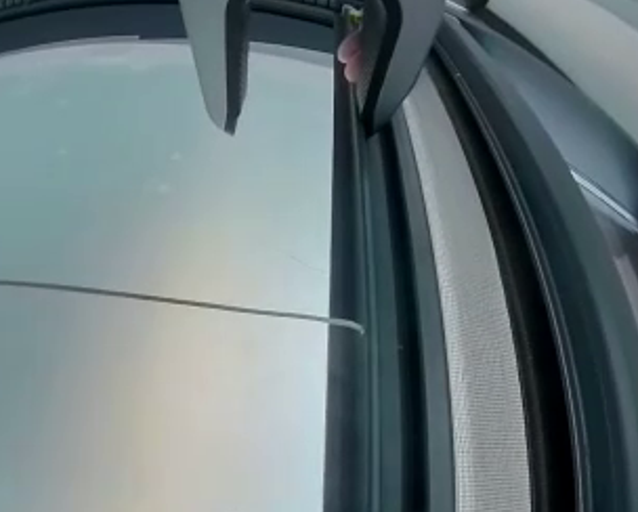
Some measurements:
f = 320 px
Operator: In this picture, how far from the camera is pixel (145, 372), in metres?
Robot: 0.150 metres
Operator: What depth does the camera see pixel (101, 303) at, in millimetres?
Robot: 167 millimetres
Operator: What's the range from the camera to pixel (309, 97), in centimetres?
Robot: 34.7 centimetres
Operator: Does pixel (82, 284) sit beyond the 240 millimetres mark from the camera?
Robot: Nope
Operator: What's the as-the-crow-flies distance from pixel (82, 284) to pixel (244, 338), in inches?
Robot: 4.3 inches
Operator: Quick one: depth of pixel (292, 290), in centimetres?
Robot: 20.1 centimetres
